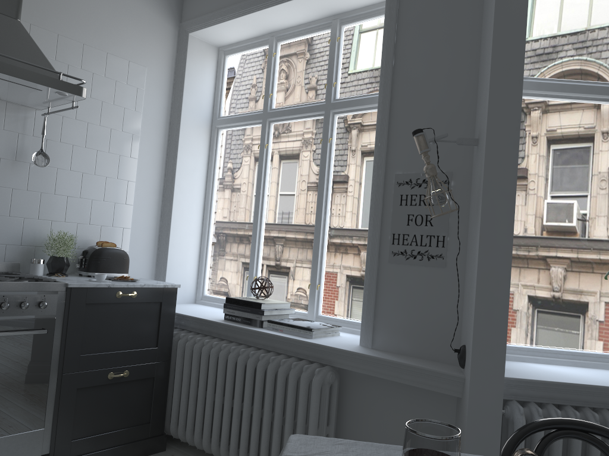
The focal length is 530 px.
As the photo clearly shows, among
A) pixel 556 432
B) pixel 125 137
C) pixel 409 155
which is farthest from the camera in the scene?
pixel 125 137

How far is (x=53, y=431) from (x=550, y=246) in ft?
9.03

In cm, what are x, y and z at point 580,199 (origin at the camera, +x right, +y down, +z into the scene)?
(143, -15, 274)

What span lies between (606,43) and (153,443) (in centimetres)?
342

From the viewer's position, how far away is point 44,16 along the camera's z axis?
127 inches

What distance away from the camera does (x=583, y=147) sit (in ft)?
9.03

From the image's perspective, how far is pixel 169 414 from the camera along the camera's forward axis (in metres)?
3.34

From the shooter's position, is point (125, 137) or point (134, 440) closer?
point (134, 440)

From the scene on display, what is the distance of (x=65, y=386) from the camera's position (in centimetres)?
278

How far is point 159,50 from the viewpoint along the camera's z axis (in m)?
3.88

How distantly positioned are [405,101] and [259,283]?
5.54 feet

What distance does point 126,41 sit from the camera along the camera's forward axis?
3.67 m

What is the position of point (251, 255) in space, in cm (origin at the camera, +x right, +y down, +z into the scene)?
(-38, 20, 376)

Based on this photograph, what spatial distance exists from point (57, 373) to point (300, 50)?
255 cm

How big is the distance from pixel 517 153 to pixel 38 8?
289 cm

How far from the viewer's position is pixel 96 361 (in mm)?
2909

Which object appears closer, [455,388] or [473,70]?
[455,388]

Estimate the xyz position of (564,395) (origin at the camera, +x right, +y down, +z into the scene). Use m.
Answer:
(1.13, 0.73, 2.28)

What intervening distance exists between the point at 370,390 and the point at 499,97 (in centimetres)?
154

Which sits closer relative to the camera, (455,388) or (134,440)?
(455,388)

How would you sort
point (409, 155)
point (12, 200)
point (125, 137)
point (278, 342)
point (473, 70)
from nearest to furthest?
1. point (473, 70)
2. point (409, 155)
3. point (278, 342)
4. point (12, 200)
5. point (125, 137)

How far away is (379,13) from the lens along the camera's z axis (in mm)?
3270

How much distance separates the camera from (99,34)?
3.51m
